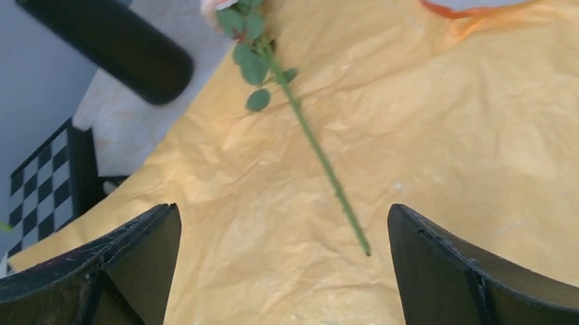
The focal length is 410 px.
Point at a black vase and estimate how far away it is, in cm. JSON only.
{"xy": [113, 36], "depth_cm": 49.8}
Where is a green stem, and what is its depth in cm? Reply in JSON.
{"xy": [275, 69], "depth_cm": 47.9}
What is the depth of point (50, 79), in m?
0.740
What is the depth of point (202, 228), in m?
0.445
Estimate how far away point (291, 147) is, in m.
0.435
